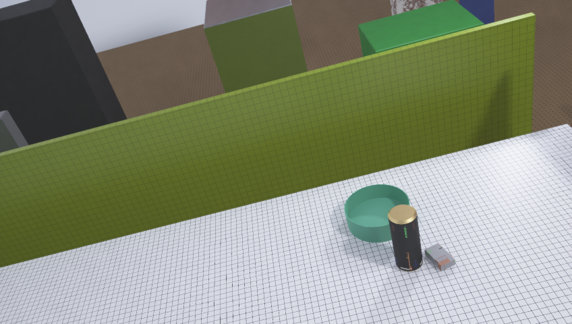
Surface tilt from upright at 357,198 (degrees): 1
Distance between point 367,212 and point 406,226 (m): 0.232
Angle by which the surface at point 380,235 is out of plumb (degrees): 1
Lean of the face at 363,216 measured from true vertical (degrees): 90
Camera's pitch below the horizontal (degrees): 34
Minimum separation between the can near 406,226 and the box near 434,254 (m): 0.011
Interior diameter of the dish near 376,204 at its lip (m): 0.138
